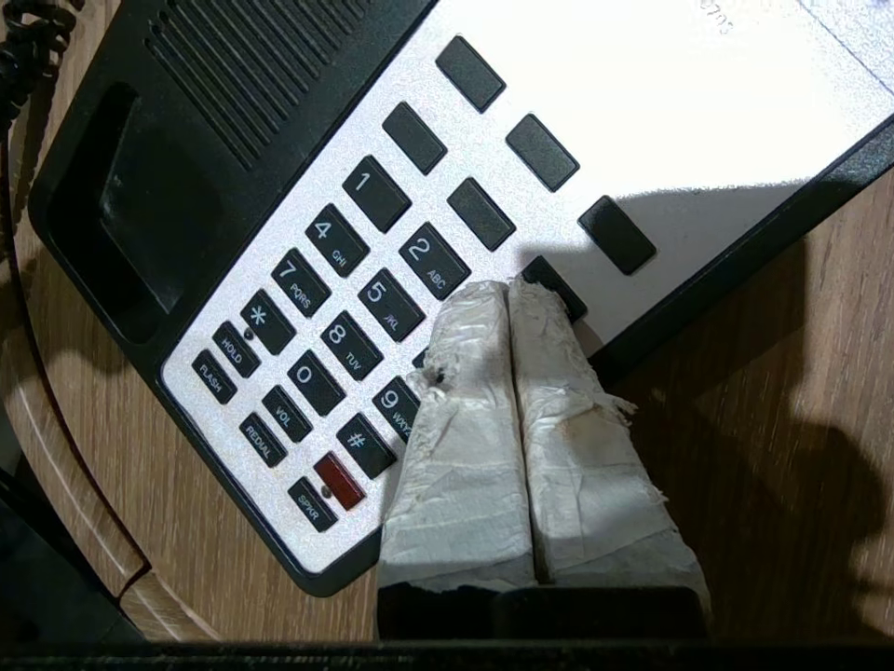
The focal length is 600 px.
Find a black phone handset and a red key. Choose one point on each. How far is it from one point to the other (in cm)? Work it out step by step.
Black phone handset: at (22, 59), depth ~ 20.5 cm
Red key: at (349, 495), depth ~ 15.2 cm
Gap in the image plane ~ 18.3 cm
Depth gap = 20.5 - 15.2 = 5.3 cm
Straight-line distance = sqrt(gap in the image plane**2 + depth gap**2) = sqrt(18.3**2 + 5.3**2) = 19.1 cm
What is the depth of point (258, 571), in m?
0.200
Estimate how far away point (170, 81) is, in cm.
14.5
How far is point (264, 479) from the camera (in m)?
0.164
